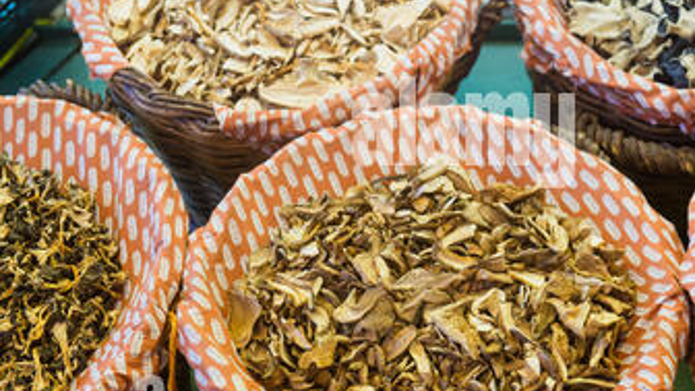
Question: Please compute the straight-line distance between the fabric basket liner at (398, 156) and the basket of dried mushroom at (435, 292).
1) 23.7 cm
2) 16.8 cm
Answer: 2)

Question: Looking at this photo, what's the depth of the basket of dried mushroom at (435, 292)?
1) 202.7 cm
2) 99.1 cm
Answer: 2)

